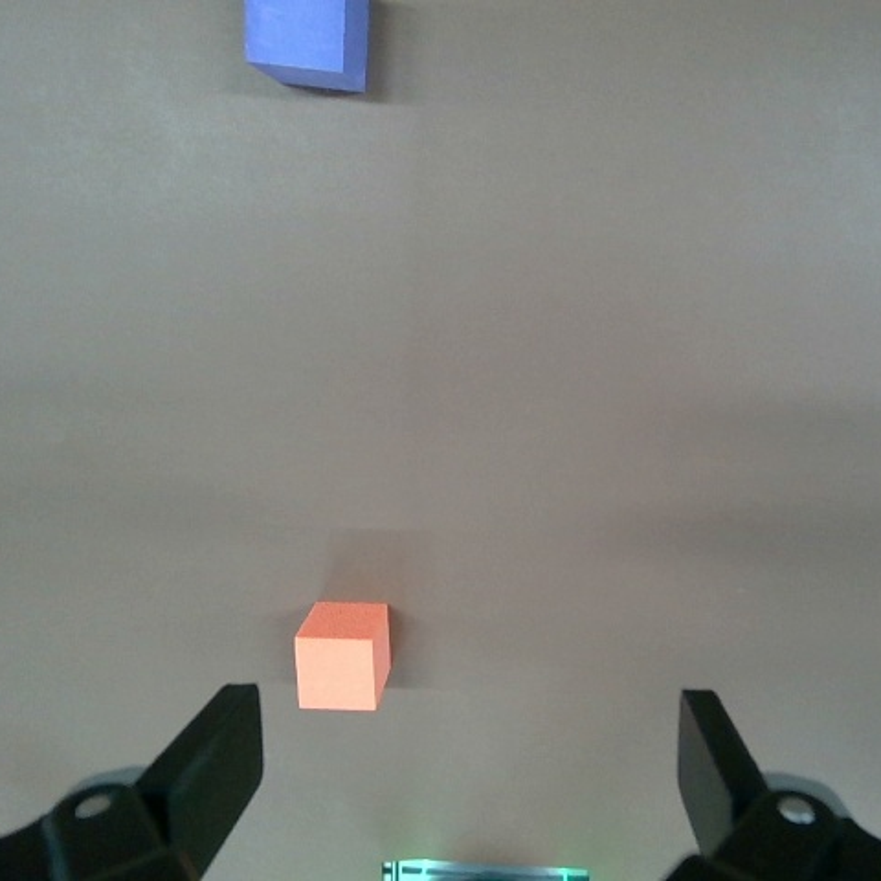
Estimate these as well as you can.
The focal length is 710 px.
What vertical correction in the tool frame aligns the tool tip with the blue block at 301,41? up 269mm
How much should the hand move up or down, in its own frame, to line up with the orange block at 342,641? down 133mm
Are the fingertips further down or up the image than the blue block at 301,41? down
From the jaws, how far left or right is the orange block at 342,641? left 124mm
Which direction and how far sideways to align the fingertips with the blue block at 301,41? left 120mm
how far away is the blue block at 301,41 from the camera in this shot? about 422mm
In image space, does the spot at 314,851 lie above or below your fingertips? below
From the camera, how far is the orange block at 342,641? about 537mm
